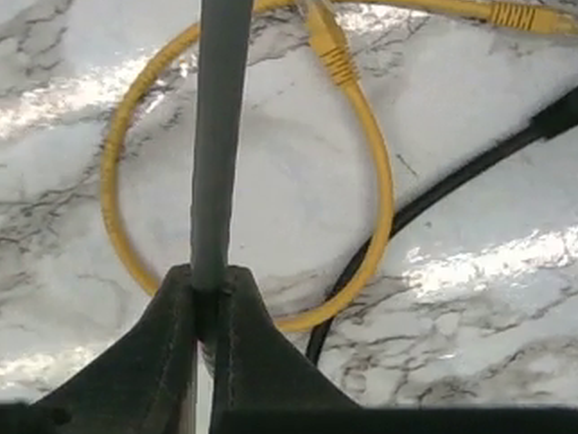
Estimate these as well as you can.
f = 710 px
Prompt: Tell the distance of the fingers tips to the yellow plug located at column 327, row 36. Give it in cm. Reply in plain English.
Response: From the end effector fingertips to the yellow plug located at column 327, row 36 it is 13.9 cm.

